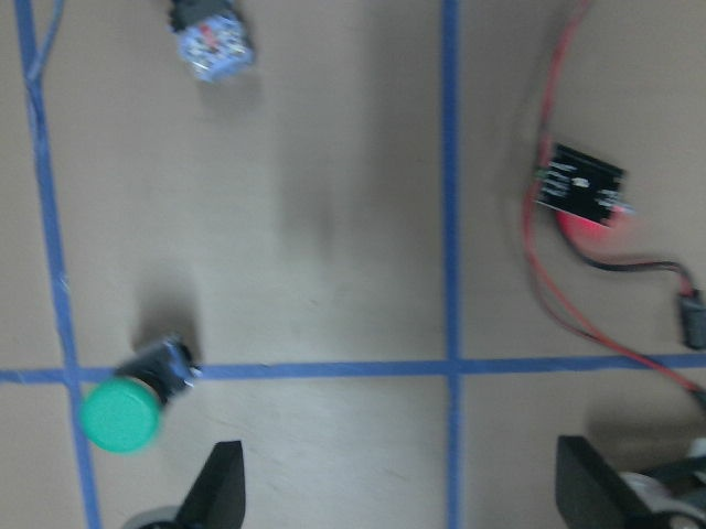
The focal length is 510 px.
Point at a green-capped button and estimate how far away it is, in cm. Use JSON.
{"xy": [121, 410], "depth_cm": 24.5}
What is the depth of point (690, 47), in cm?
30.1
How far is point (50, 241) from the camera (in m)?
0.306
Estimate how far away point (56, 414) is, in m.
0.325
